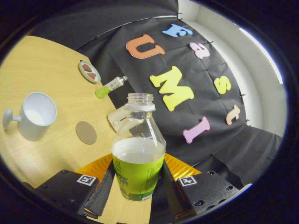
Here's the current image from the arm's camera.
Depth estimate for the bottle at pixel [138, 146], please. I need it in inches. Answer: around 3.9 in
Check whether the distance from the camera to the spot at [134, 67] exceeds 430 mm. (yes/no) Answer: yes
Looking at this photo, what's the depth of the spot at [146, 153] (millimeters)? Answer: around 96 mm
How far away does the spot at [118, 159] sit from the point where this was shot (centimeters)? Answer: around 9.5 cm
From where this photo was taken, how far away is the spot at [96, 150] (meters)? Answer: around 0.309 m
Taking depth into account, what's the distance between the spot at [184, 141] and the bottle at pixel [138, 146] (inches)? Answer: around 33.9 in
